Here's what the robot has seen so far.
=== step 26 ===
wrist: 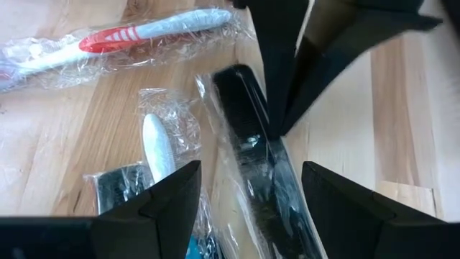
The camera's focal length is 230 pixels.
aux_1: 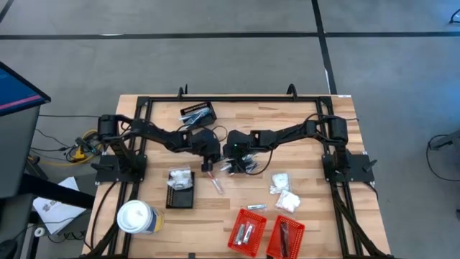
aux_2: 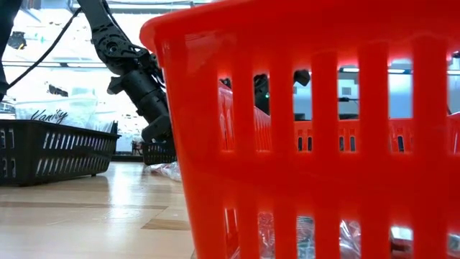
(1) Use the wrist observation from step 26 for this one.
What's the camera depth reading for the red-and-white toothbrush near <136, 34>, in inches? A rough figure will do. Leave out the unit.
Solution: 5
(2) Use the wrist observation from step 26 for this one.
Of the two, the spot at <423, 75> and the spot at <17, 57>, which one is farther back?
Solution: spot at <423, 75>
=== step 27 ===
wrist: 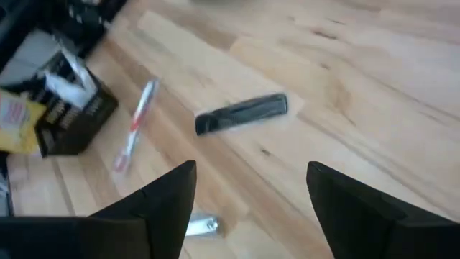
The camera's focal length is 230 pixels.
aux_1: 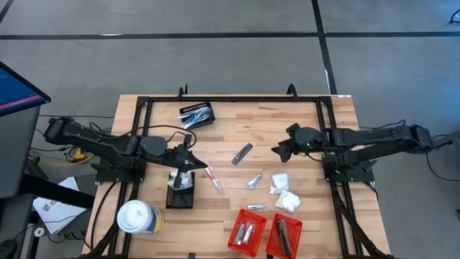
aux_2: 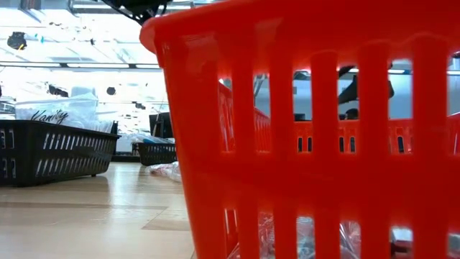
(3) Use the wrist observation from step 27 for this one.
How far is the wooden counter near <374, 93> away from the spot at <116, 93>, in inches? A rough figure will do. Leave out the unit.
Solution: 17
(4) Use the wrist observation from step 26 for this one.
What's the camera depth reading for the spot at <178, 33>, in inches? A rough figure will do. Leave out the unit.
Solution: 6
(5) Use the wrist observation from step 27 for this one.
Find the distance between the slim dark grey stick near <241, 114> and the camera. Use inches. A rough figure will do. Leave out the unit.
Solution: 12
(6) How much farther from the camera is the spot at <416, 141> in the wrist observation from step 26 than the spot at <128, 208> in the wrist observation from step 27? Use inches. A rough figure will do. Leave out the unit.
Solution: 4
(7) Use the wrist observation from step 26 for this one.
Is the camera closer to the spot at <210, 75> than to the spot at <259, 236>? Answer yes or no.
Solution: No
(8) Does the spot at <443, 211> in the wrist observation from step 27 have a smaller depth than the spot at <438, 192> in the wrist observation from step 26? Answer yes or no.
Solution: No
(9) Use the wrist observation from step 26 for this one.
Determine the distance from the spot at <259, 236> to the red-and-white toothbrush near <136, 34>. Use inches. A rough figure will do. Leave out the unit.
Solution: 5
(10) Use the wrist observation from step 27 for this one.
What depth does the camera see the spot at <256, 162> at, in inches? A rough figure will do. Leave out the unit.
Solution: 10
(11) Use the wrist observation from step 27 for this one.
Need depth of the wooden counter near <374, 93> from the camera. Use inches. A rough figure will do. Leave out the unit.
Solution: 9
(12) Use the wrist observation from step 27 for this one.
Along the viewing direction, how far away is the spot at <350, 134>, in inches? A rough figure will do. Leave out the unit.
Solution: 9
